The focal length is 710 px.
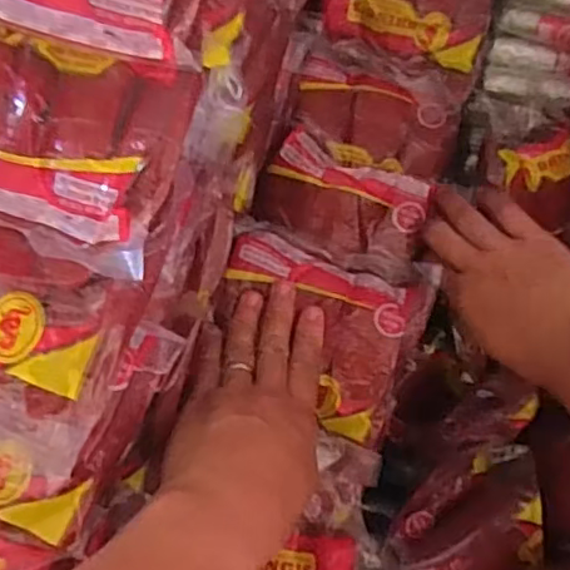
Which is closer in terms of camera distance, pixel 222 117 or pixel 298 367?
pixel 222 117

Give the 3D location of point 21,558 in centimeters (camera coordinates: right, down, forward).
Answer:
(-11.6, 12.0, 32.3)

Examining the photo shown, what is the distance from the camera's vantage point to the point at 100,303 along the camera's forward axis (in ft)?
1.023

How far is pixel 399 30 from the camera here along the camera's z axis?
503 millimetres

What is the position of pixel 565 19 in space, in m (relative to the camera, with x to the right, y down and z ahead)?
(0.221, -0.209, 0.548)

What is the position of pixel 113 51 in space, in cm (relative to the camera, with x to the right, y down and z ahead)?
(-7.3, -9.9, 29.8)

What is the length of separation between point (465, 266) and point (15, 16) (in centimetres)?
28.8

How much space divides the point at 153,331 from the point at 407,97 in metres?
0.281

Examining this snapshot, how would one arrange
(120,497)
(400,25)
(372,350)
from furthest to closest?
(400,25)
(372,350)
(120,497)

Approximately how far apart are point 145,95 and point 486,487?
379 mm

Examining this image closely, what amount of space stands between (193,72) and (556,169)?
33.6cm

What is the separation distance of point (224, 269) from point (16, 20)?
19.0 centimetres

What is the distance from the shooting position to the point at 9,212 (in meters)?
0.310

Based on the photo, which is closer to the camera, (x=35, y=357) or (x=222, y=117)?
(x=35, y=357)

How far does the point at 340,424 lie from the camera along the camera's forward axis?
1.455ft

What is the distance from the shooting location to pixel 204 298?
1.370 ft

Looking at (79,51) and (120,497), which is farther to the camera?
(120,497)

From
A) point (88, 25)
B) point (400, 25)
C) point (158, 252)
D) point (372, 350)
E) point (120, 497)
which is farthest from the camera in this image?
point (400, 25)

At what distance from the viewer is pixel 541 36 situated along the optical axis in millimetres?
560

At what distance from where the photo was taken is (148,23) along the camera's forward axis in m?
0.294

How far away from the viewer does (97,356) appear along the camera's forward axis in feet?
1.019

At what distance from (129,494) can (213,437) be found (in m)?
0.067

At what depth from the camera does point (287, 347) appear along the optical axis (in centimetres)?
42.4
